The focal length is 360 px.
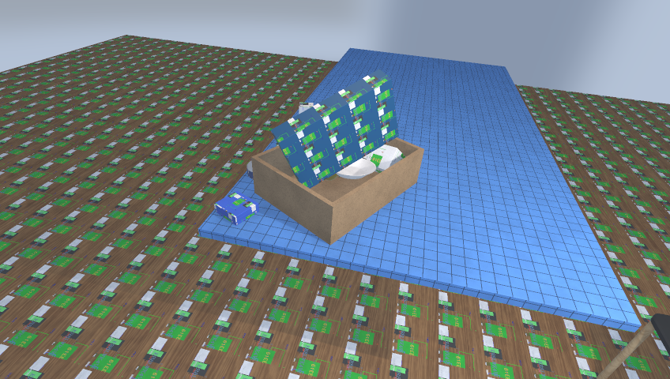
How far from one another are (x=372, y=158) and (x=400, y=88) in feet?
2.95

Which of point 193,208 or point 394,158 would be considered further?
point 193,208

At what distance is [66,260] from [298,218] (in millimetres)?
1789

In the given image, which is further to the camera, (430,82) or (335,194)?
(430,82)

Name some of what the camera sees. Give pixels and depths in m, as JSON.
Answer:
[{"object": "box", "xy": [339, 129], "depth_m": 0.860}]

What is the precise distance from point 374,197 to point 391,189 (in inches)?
3.41

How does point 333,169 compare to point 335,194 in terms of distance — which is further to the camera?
point 335,194

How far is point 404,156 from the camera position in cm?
107.3

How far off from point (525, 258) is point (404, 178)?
1.213ft

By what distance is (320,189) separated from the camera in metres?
1.06

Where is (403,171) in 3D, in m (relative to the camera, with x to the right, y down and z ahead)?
(0.194, -0.050, 1.013)

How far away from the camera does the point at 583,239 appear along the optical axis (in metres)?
0.95

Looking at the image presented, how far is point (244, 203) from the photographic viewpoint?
0.94 m

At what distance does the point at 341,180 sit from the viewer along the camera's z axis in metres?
1.11

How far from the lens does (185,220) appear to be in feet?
7.61

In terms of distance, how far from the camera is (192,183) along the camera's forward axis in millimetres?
2656

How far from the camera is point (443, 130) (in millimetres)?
1447

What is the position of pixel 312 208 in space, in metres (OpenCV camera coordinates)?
(-0.055, 0.047, 0.866)
